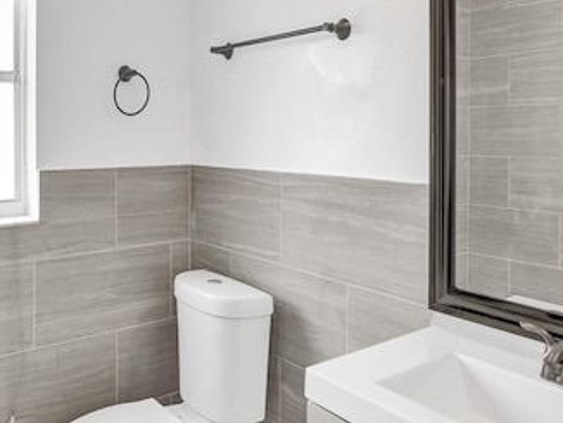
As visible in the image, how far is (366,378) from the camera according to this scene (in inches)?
46.6

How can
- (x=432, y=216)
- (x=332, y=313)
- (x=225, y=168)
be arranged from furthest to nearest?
(x=225, y=168)
(x=332, y=313)
(x=432, y=216)

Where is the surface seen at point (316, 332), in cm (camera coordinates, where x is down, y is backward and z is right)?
(38, -181, 10)

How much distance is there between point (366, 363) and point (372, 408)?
7.5 inches

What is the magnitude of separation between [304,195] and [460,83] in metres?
0.62

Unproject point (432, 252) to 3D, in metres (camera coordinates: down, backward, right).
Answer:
(0.10, -1.45, 0.37)

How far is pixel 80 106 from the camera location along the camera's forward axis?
1.92 metres

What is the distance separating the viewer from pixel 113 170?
2022mm

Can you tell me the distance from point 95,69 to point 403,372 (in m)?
1.47

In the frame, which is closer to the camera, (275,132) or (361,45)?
(361,45)

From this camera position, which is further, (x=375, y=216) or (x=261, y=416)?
(x=261, y=416)

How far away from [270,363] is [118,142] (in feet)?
3.24

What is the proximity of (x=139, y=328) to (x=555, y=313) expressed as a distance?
146 cm

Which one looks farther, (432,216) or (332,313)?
(332,313)

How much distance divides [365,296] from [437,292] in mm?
251

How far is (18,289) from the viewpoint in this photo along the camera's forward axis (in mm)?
1832

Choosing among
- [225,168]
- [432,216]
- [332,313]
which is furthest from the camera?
[225,168]

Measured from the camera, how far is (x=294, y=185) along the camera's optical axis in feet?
6.00

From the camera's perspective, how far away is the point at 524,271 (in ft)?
4.34

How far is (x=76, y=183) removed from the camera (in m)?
1.93

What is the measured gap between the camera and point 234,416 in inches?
73.8

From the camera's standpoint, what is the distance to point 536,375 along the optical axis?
1234mm

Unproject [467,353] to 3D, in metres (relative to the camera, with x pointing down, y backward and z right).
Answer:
(0.31, -1.34, 0.41)
